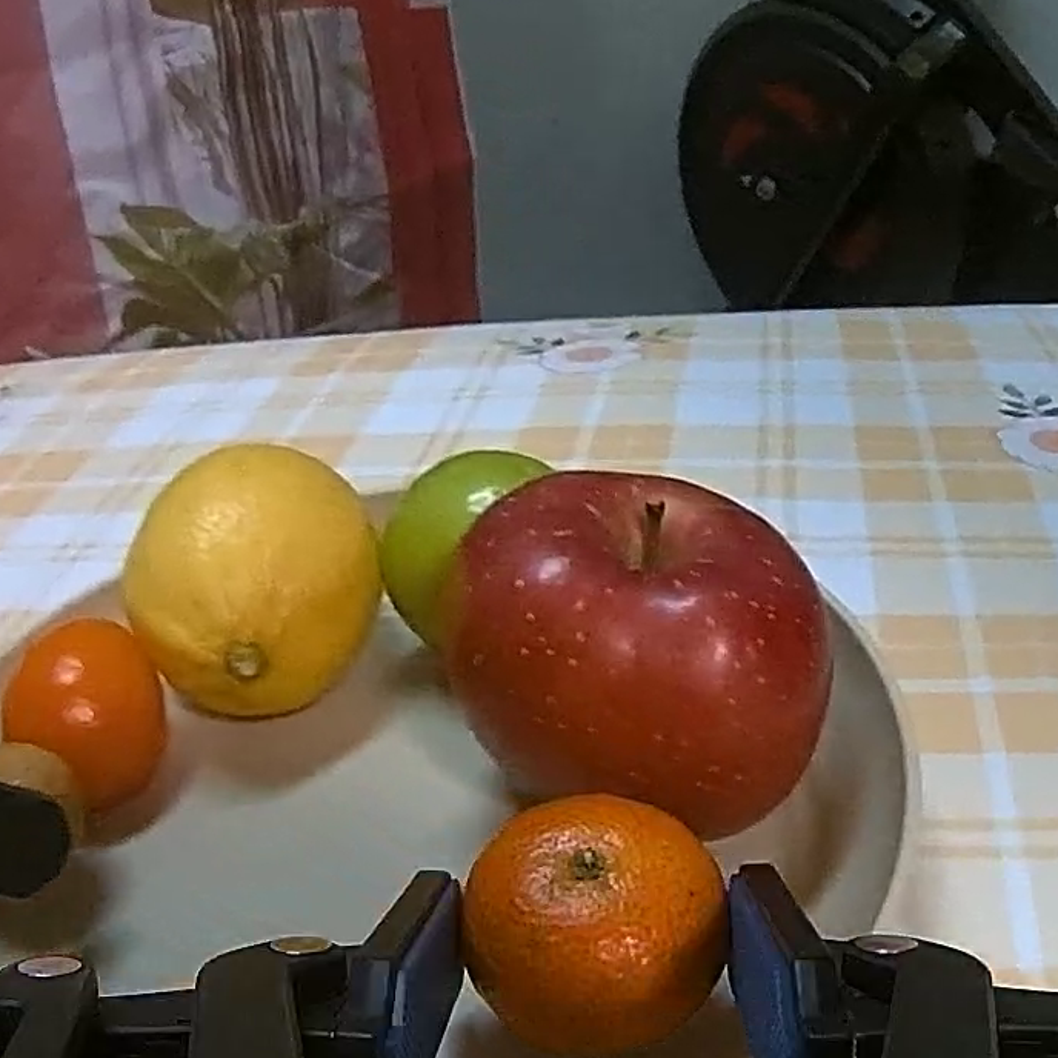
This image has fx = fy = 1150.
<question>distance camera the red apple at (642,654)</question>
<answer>~17.0cm</answer>
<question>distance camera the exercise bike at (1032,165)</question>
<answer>~83.3cm</answer>
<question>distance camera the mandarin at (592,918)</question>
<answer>~12.9cm</answer>
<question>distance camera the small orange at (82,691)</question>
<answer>~21.3cm</answer>
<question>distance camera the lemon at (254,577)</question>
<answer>~21.5cm</answer>
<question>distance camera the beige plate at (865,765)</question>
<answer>~19.1cm</answer>
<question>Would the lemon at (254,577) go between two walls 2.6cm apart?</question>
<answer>No</answer>
